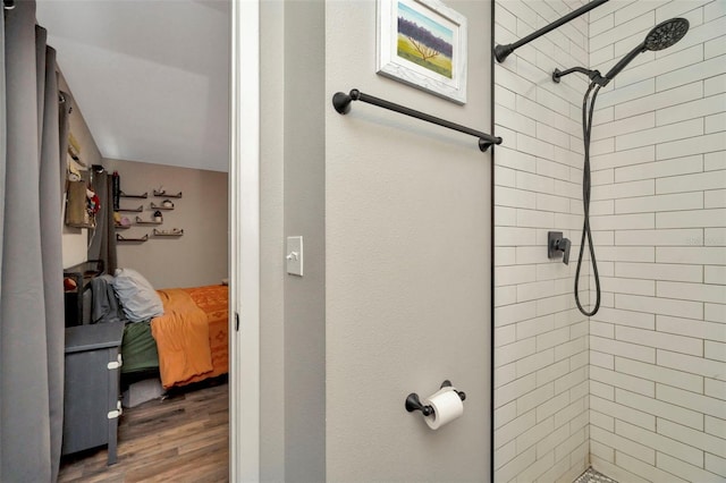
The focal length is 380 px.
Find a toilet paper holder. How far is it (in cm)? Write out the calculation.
Location: (428, 409)
Endpoints: (406, 407), (463, 391)
Size in the image = √((463 − 406)² + (407 − 391)²) = 59 px
Real size ≈ 18.3 cm
Distance from the camera = focal length × real size ÷ size in the image = 380 × 18.3 ÷ 59 = 117.9 cm
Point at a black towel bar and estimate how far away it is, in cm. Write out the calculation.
Location: (359, 95)
Endpoints: (335, 94), (500, 141)
Size in the image = √((500 − 335)² + (141 − 94)²) = 172 px
Real size ≈ 47.2 cm
Distance from the camera = focal length × real size ÷ size in the image = 380 × 47.2 ÷ 172 = 104.3 cm
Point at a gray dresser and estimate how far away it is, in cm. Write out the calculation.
Location: (92, 387)
Endpoints: (89, 448), (95, 324)
Size in the image = √((95 − 89)² + (448 − 324)²) = 124 px
Real size ≈ 70.7 cm
Distance from the camera = focal length × real size ÷ size in the image = 380 × 70.7 ÷ 124 = 216.7 cm
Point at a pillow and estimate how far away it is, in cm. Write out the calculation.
Location: (136, 295)
Endpoints: (116, 269), (153, 316)
Size in the image = √((153 − 116)² + (316 − 269)²) = 60 px
Real size ≈ 47.3 cm
Distance from the camera = focal length × real size ÷ size in the image = 380 × 47.3 ÷ 60 = 299.6 cm
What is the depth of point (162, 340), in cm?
284.3
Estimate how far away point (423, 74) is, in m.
1.201
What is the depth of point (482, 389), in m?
1.411
